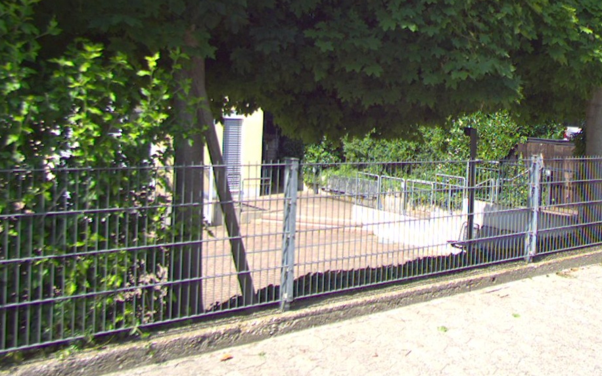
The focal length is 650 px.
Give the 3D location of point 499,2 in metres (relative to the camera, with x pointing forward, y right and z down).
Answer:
(4.84, 1.54, -1.38)

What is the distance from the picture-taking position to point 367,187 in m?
21.1

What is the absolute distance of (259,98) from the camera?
5.37 meters

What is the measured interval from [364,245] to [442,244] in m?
1.92

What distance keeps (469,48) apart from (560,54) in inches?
64.6

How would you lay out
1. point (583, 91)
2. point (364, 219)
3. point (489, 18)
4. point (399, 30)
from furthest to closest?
point (364, 219) → point (583, 91) → point (489, 18) → point (399, 30)

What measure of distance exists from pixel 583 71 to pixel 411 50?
2970 mm

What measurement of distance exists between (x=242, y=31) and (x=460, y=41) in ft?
5.47

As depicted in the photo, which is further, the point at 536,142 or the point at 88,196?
the point at 536,142

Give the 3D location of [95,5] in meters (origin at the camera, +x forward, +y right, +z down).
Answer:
(3.77, -1.16, -1.00)

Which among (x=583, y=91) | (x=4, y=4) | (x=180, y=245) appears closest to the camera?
(x=4, y=4)

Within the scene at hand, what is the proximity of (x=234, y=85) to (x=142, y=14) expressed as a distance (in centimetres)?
129

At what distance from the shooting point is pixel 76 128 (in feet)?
10.9

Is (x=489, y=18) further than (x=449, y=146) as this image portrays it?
No

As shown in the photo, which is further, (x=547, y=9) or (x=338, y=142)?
(x=338, y=142)

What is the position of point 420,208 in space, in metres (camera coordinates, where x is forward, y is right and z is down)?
(19.03, 3.54, 0.59)

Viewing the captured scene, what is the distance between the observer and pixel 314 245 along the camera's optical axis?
15.9 m

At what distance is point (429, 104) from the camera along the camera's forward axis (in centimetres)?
523

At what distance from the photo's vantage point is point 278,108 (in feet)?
19.7

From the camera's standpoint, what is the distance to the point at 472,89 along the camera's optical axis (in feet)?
16.9

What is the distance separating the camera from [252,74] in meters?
4.90

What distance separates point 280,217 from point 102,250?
5427mm

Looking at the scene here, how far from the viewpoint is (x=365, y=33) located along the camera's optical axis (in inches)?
193
